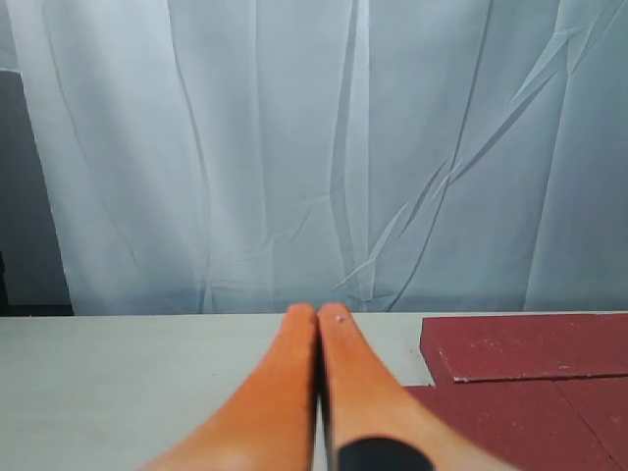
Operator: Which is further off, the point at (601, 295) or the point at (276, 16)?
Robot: The point at (601, 295)
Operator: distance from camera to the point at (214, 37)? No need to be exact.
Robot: About 24 inches
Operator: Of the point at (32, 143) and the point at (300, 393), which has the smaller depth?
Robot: The point at (300, 393)
